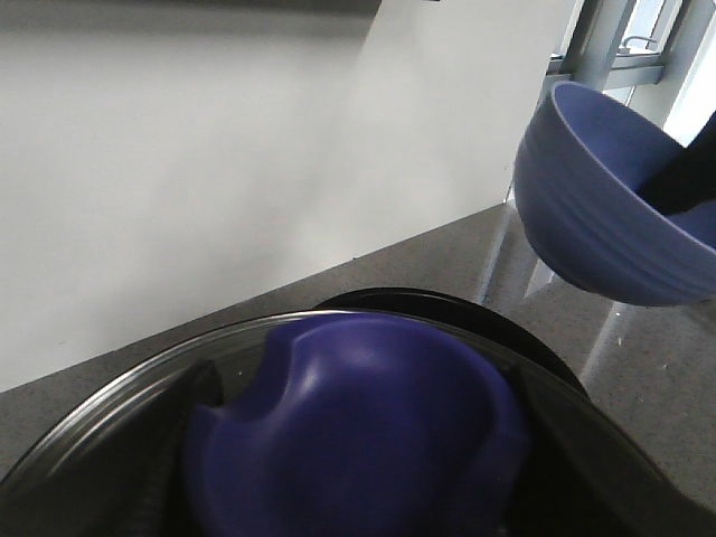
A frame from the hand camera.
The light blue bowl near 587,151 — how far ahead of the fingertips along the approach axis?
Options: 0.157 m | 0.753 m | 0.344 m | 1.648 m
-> 0.157 m
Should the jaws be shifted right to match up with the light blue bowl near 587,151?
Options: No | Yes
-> Yes
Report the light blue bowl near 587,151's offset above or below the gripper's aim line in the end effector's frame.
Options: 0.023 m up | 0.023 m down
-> 0.023 m up
